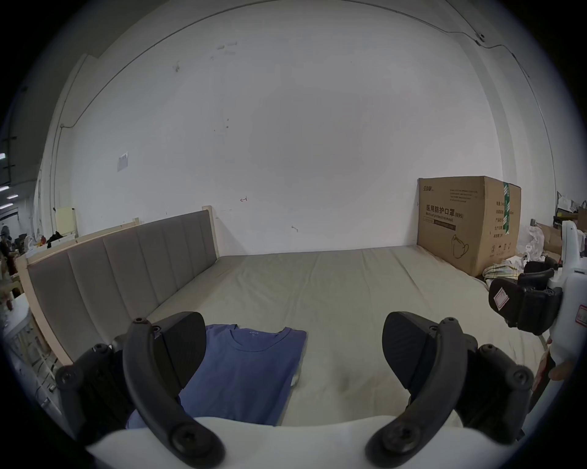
Guess how far the point at (171, 143) is from the lens. [mm] Tell me briefly. Approximately 1042 mm.
Where along the depth axis is the point at (273, 240), counting from the camera (mm)? Tell me briefly. Estimated at 1175 mm.
Give me the depth of the point at (308, 198). [mm] Tell me briefly. Approximately 1098 mm.
